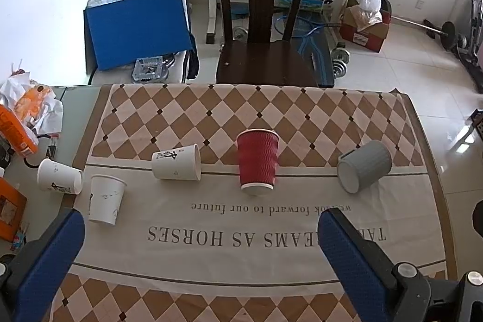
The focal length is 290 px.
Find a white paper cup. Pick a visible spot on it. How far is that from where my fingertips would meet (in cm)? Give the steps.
Where the fingertips would meet: pixel (198, 201), depth ≈ 13.1 cm
White paper cup: pixel (177, 162), depth ≈ 54.7 cm
Forward = object depth − fingertip depth = 54.7 − 13.1 = 41.6 cm
Right of the fingertips ≈ -4.3 cm
Down from the fingertips ≈ 3.4 cm
Distance = √(forward² + right² + down²) = √(41.6² + (-4.3)² + 3.4²) = 42.0 cm
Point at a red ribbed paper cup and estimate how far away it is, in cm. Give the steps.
Location: (259, 161)
Opposite edges: (238, 161), (277, 161)
Apparent span = 277 − 238 = 39 px
Physical span ≈ 7.8 cm
Depth = focal length × physical span ÷ apparent span = 290 × 7.8 ÷ 39 = 58.0 cm
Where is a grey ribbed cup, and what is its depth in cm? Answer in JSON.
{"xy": [365, 166], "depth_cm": 49.5}
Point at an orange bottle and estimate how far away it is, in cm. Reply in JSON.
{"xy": [5, 121], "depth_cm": 52.8}
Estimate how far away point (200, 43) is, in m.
2.047
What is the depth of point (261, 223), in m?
0.523
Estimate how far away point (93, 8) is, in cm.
112.1
